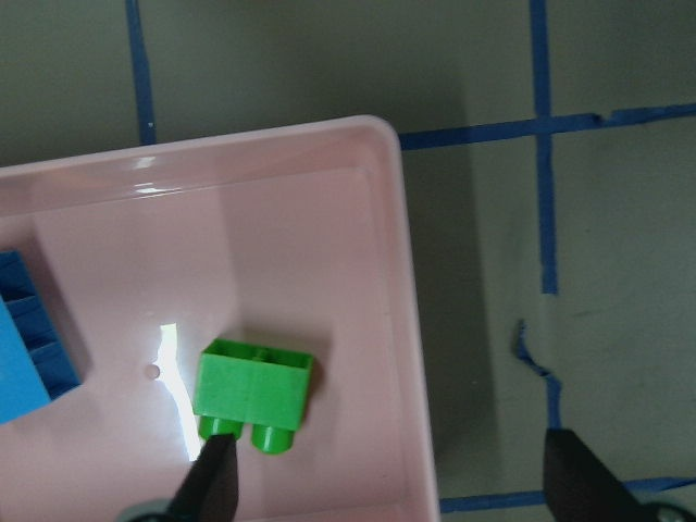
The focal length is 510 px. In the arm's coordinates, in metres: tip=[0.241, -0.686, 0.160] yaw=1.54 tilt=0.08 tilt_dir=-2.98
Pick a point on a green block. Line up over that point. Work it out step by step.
Green block: at (247, 385)
Going straight down, the gripper lands at: (374, 344)
Error right in the picture ≈ -0.074 m
Error up in the picture ≈ -0.016 m
Picture right, in the arm's axes = (cos(yaw), sin(yaw)) = (cos(1.54), sin(1.54)) = (0.031, 1.000)
Picture up, in the arm's axes = (-sin(yaw), cos(yaw)) = (-1.000, 0.031)
Move = error right × picture right + error up × picture up = -0.074 × (0.031, 1.000) + (-0.016) × (-1.000, 0.031) = (0.014, -0.074) m
New position = tip + move = (0.241, -0.686) + (0.014, -0.074) = (0.255, -0.760) m
Length of the move = √(0.014² + (-0.074)²) = 0.075 m
Already lined up (within 0.02 m)? 0.075 ≥ 0.02, so no
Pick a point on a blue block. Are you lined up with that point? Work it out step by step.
Blue block: at (37, 372)
Going straight down, the gripper lands at: (374, 344)
Error right in the picture ≈ -0.195 m
Error up in the picture ≈ -0.007 m
Picture right, in the arm's axes = (cos(yaw), sin(yaw)) = (cos(1.54), sin(1.54)) = (0.031, 1.000)
Picture up, in the arm's axes = (-sin(yaw), cos(yaw)) = (-1.000, 0.031)
Move = error right × picture right + error up × picture up = -0.195 × (0.031, 1.000) + (-0.007) × (-1.000, 0.031) = (0.001, -0.195) m
New position = tip + move = (0.241, -0.686) + (0.001, -0.195) = (0.242, -0.881) m
Length of the move = √(0.001² + (-0.195)²) = 0.195 m
Lined up (within 0.02 m)? 0.195 ≥ 0.02, so no
